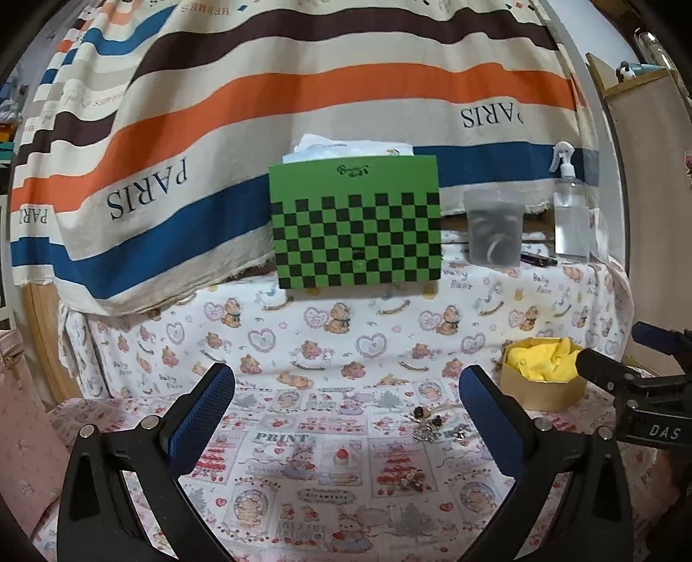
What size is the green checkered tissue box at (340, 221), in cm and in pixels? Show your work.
Actual size ≈ 17.1 cm
Opposite edges: (272, 226), (440, 216)
Size in pixels = √((440 - 272)² + (226 - 216)²) = 168 px
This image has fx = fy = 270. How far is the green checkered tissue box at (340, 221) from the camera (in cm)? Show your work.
Depth = focal length · actual size / size in pixels = 270 · 17.1 / 168 = 27.5 cm
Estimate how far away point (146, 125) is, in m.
0.218
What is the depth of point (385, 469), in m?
0.187
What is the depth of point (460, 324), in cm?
30.1
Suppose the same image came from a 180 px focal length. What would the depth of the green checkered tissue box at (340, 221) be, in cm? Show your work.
Depth = focal length · actual size / size in pixels = 180 · 17.1 / 168 = 18.3 cm
